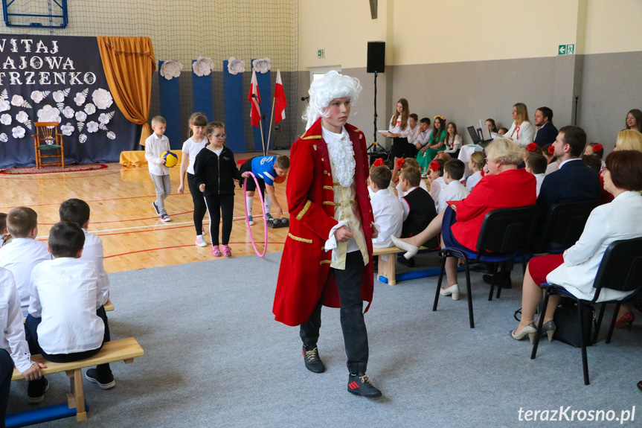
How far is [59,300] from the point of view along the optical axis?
263 centimetres

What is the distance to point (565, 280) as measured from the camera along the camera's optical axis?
3.06 m

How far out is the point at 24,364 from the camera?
8.09ft

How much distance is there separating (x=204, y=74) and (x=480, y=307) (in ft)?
38.0

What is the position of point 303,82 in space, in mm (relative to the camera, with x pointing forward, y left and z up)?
(15312, 463, 3561)

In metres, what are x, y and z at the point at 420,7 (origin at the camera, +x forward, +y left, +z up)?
(11.05, -1.95, 4.02)

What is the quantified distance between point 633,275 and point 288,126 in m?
13.4

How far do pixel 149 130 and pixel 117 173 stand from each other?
2.24m

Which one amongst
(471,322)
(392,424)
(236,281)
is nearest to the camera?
(392,424)

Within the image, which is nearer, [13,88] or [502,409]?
[502,409]

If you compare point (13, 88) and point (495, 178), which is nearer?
point (495, 178)

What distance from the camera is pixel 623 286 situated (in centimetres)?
293

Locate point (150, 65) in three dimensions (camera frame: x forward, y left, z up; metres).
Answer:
(13.29, 4.00, 3.49)

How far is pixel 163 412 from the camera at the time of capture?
279 centimetres

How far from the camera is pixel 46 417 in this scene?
2.68 meters

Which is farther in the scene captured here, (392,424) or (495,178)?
(495,178)

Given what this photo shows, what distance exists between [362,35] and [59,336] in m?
11.3

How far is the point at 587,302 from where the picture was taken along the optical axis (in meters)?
3.02

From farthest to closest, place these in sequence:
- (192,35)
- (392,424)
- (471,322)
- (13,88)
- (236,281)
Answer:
(192,35)
(13,88)
(236,281)
(471,322)
(392,424)

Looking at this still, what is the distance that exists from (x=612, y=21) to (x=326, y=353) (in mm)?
6818

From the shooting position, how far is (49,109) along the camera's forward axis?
12.5m

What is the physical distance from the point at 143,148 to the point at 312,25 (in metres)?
5.31

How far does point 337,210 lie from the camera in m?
2.86
